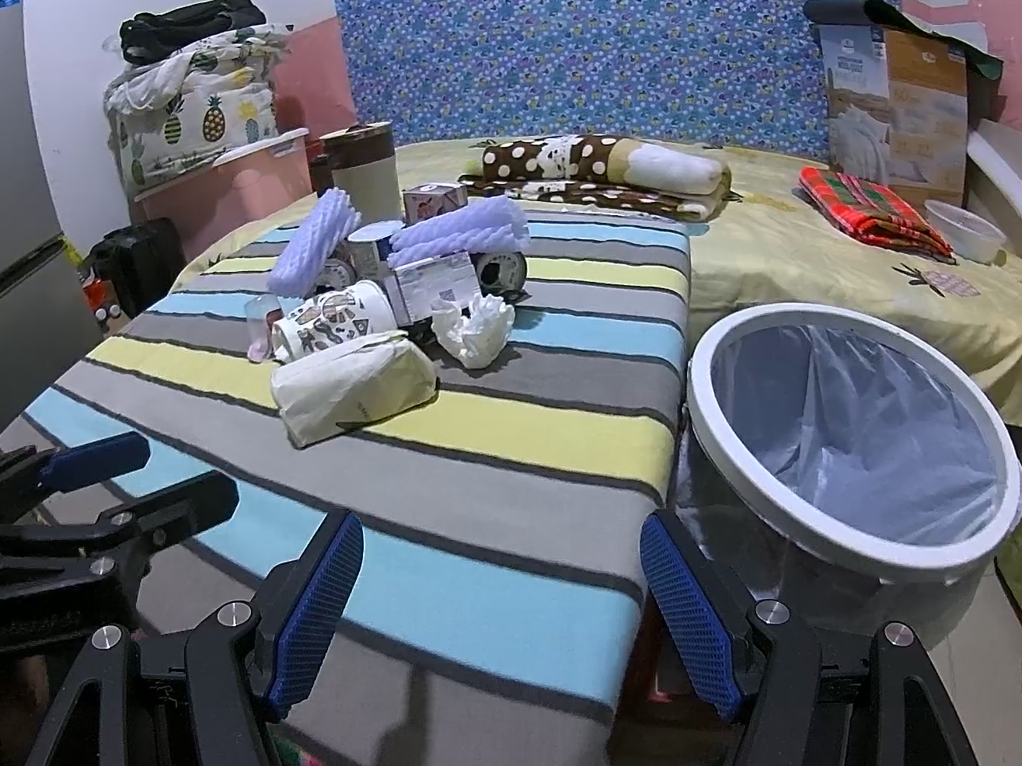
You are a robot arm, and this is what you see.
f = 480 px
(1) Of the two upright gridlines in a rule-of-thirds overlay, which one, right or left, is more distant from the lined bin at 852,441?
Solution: left
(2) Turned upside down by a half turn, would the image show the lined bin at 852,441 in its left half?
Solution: yes
